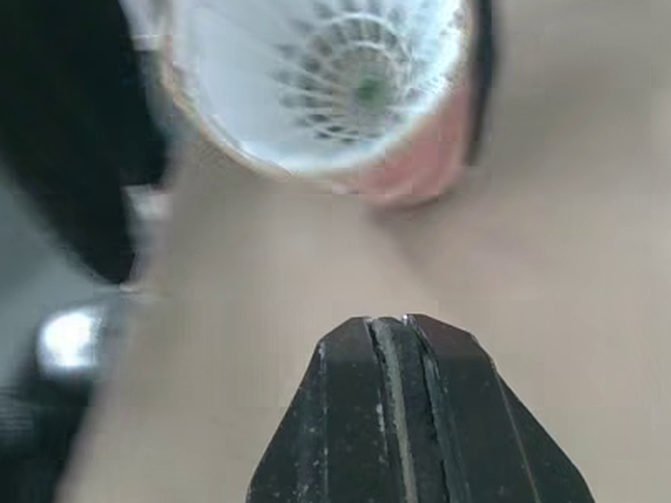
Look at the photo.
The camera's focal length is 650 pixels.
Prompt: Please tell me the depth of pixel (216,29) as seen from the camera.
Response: 176 millimeters

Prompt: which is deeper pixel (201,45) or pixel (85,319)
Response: pixel (85,319)

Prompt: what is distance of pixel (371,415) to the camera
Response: 66 millimeters

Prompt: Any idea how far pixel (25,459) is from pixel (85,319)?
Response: 116 millimeters

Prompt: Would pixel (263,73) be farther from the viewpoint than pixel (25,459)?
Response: no

